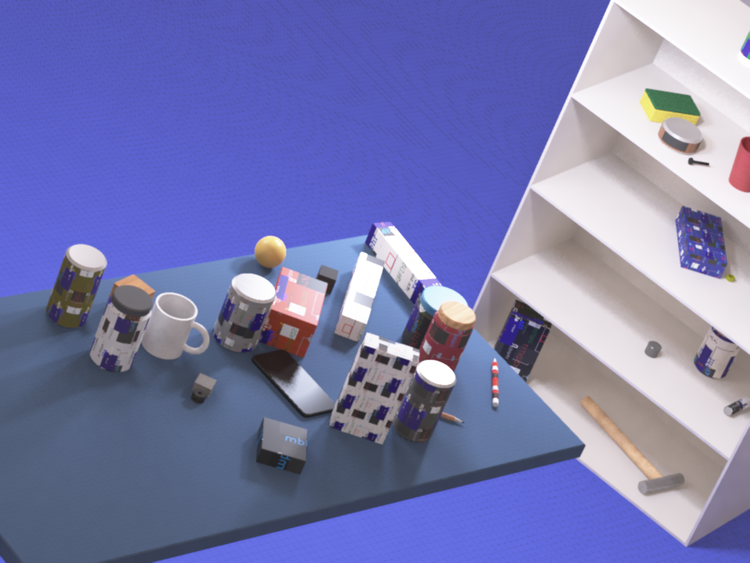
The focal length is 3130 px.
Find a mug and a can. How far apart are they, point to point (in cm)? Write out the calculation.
Mug: at (173, 328), depth ~ 487.8 cm
Can: at (244, 313), depth ~ 494.3 cm
Difference in the image plane ~ 11.0 cm
Depth difference = 494.3 - 487.8 = 6.5 cm
Distance = sqrt(difference in the image plane**2 + depth difference**2) = sqrt(11.0**2 + 6.5**2) = 12.8 cm
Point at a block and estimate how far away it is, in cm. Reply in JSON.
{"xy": [205, 384], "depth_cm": 486.7}
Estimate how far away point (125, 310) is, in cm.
477.1
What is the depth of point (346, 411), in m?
4.897
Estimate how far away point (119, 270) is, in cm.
645.8
